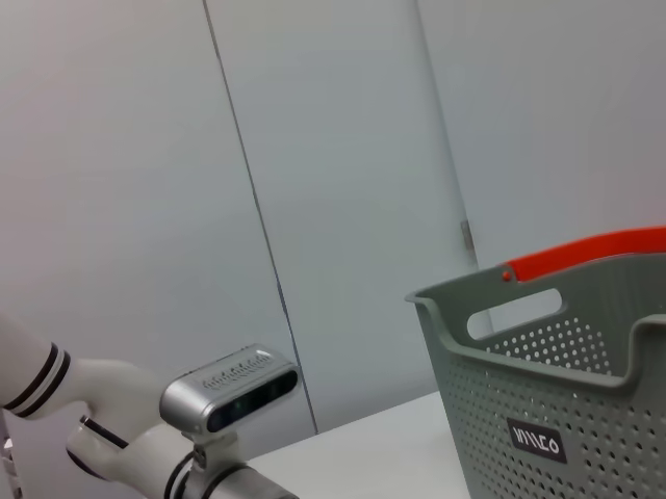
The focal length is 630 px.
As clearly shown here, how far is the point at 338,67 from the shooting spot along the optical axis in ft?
3.18

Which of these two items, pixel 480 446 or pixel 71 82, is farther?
pixel 71 82

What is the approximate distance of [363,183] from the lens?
981mm

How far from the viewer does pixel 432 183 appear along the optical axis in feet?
3.28

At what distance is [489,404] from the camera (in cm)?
46.3

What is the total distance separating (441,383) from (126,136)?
1.993 ft

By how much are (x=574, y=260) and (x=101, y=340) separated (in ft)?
2.12

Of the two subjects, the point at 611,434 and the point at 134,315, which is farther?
the point at 134,315

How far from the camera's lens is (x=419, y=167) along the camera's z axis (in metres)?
0.99

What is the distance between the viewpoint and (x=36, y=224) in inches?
34.90

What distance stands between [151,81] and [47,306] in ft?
1.15

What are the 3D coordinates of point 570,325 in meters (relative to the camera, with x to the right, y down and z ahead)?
(0.233, 0.074, 0.639)

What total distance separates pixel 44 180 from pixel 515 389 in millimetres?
730

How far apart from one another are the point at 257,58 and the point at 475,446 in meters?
0.67

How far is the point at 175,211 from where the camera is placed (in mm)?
927

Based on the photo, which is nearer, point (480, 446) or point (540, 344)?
point (480, 446)

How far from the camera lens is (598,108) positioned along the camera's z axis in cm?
71.5

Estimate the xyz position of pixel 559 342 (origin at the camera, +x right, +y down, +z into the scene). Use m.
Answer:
(0.220, 0.090, 0.634)

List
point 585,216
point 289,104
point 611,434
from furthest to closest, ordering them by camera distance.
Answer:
point 289,104 → point 585,216 → point 611,434

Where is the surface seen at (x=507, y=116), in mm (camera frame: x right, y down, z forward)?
(227, -184, 856)

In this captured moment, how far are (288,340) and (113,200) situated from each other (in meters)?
0.33

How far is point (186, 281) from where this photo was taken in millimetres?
932

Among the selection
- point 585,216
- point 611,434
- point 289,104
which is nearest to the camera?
point 611,434
